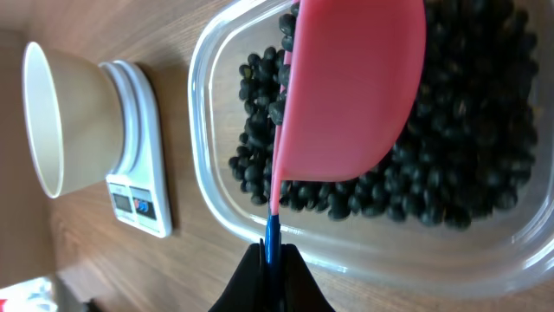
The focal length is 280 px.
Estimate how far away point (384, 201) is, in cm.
13.0
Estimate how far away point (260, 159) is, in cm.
15.9
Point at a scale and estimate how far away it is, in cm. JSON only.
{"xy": [135, 181], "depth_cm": 34.9}
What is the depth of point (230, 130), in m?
0.25
